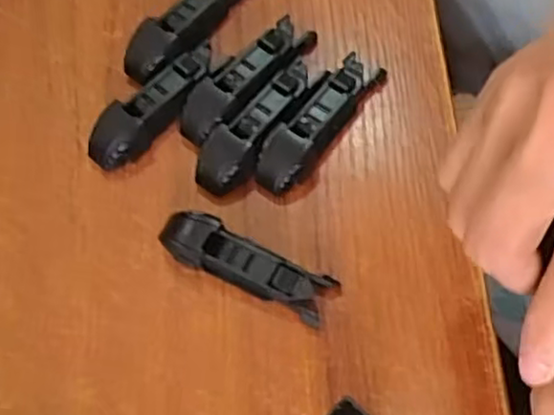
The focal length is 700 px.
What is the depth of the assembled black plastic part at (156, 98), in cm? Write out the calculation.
Edge pixels: (93, 161), (210, 44)
True size: about 7.1 cm
Size in the image = sqrt((210 - 93)^2 + (161 - 44)^2) = 165 px
Depth = focal length * true size / size in the image = 700 * 7.1 / 165 = 30.1 cm
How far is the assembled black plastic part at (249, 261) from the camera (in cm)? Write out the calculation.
Edge pixels: (161, 230), (319, 309)
True size: about 6.8 cm
Size in the image = sqrt((319 - 161)^2 + (309 - 230)^2) = 177 px
Depth = focal length * true size / size in the image = 700 * 6.8 / 177 = 26.9 cm
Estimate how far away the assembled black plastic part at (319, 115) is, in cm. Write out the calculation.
Edge pixels: (362, 62), (262, 188)
True size: about 6.8 cm
Size in the image = sqrt((362 - 262)^2 + (188 - 62)^2) = 161 px
Depth = focal length * true size / size in the image = 700 * 6.8 / 161 = 29.6 cm
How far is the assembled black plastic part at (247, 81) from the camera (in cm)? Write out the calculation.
Edge pixels: (181, 133), (307, 31)
True size: about 7.1 cm
Size in the image = sqrt((307 - 181)^2 + (133 - 31)^2) = 162 px
Depth = focal length * true size / size in the image = 700 * 7.1 / 162 = 30.7 cm
